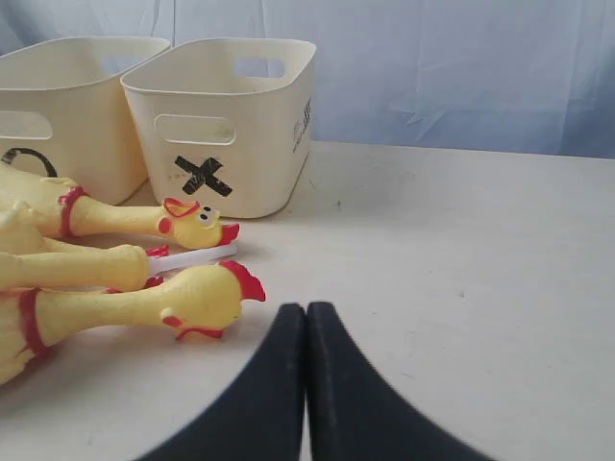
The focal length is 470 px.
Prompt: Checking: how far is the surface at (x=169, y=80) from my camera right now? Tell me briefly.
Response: The depth is 0.579 m.

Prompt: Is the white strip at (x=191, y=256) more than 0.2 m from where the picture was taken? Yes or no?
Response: yes

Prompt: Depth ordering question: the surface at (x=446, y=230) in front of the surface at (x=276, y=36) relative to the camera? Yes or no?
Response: yes

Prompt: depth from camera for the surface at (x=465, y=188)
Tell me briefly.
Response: 0.561 m, roughly.

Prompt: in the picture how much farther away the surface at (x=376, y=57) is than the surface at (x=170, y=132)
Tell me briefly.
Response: Around 0.267 m, I think.

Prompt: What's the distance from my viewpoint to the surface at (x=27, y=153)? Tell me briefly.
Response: 0.491 m, roughly.

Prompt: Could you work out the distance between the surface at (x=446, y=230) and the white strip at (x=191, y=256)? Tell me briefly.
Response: ~0.255 m

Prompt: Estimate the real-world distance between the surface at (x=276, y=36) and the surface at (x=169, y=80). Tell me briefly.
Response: It comes to 0.260 m.

